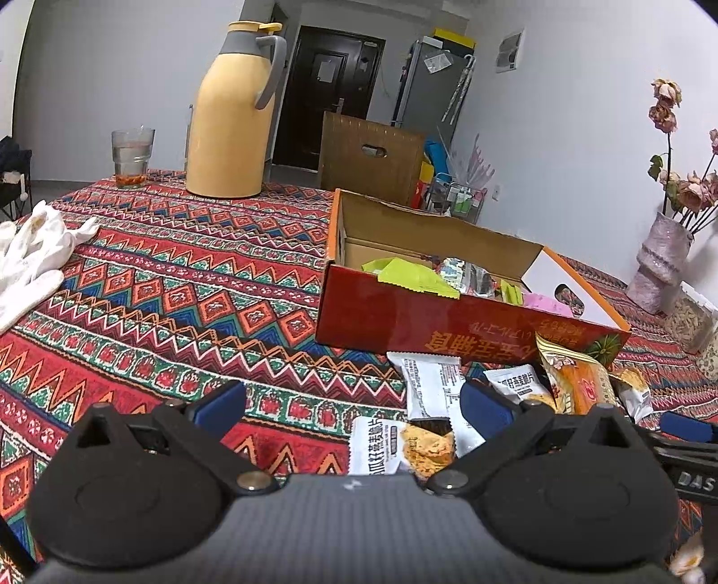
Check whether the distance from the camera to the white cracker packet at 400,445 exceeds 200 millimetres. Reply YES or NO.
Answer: NO
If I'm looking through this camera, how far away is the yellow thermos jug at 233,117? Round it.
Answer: 45 centimetres
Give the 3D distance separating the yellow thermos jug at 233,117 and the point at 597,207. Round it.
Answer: 124 centimetres
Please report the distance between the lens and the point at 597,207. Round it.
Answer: 99 centimetres
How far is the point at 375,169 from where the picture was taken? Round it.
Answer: 114 centimetres
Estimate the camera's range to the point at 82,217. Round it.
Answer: 35 centimetres
